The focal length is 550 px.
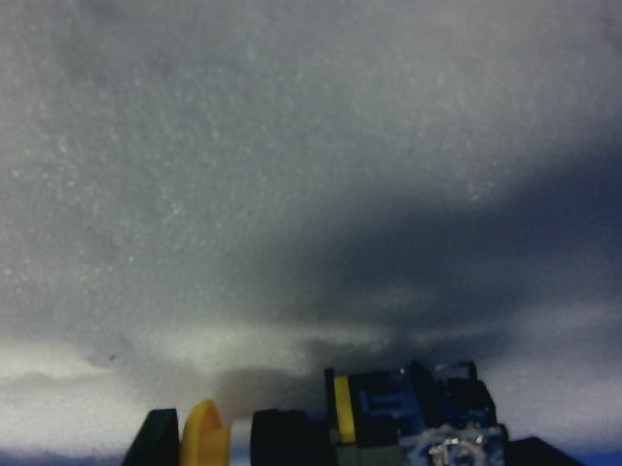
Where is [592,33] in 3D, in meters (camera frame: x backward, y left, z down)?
(-0.113, -0.057, -0.041)

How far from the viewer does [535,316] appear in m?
0.144

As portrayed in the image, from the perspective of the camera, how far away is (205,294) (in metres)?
0.142

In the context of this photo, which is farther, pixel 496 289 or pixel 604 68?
pixel 496 289

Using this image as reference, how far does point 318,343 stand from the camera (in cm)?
14.9

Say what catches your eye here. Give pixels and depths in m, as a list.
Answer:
- yellow button (360,458): 0.129 m

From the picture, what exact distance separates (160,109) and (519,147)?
0.262ft

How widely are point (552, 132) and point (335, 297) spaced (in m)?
0.064

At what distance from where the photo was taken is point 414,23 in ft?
0.367

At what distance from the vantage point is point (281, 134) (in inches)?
4.82

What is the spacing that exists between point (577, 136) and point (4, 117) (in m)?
0.128

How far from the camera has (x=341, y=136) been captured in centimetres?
12.3

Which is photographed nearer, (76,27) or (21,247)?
(76,27)

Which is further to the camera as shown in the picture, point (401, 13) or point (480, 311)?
point (480, 311)

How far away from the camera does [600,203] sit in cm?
13.0

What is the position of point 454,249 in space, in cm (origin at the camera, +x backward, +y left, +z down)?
(-13.5, -3.5, 0.4)

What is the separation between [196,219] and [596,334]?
10.8 centimetres

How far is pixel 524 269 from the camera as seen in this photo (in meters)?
0.138
